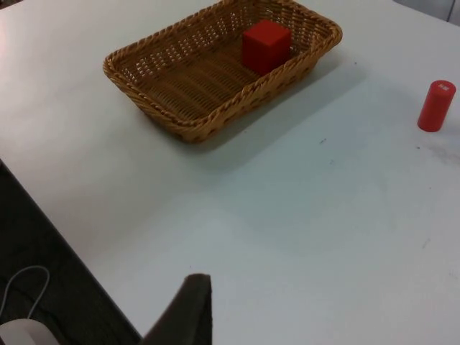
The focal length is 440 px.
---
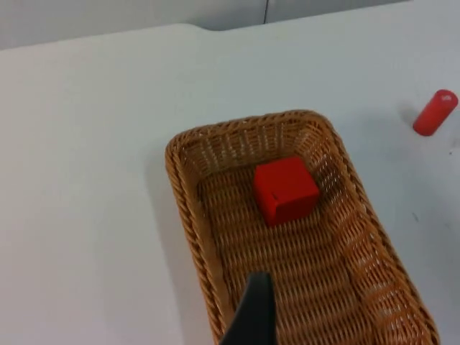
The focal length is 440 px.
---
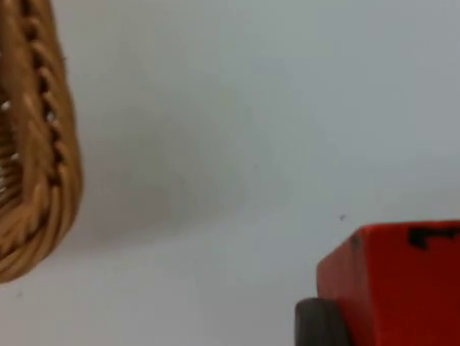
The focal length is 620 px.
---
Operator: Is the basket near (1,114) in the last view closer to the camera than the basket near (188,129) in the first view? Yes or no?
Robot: Yes
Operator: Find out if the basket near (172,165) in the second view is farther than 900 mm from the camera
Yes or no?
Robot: No
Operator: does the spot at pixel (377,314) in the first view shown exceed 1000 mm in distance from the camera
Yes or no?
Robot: No
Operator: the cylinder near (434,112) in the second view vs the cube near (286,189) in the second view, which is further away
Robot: The cylinder
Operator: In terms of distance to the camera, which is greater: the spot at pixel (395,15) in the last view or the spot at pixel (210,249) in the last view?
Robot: The spot at pixel (395,15) in the last view
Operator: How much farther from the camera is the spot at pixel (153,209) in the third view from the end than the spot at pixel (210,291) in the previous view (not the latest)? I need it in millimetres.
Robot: 109 mm
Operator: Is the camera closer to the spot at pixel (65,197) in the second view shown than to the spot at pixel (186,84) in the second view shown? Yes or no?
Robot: Yes
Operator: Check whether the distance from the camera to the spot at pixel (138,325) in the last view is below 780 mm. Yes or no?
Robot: Yes
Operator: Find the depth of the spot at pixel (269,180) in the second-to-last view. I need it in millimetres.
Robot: Around 444 mm
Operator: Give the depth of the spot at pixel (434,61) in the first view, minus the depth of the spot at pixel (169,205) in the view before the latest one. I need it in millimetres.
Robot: 152 mm
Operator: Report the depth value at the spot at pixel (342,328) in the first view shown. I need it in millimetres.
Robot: Around 394 mm
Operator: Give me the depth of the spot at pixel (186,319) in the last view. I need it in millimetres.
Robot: Around 392 mm
